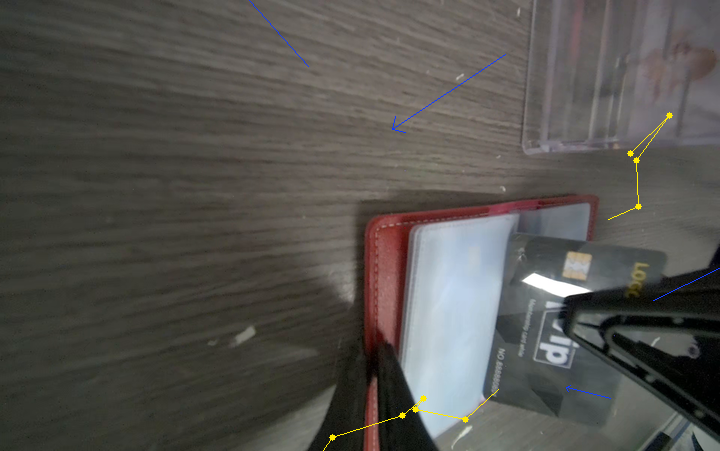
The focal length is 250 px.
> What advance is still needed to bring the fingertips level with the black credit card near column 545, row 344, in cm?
1.6cm
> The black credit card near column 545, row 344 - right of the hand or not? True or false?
True
